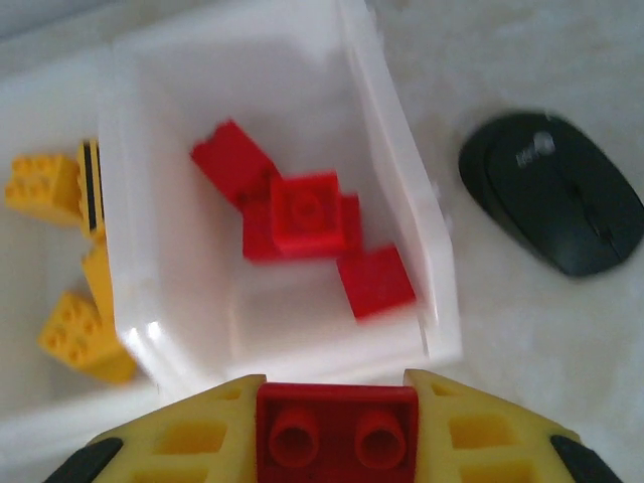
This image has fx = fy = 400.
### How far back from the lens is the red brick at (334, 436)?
72 mm

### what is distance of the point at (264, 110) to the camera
248 mm

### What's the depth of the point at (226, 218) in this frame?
241 mm

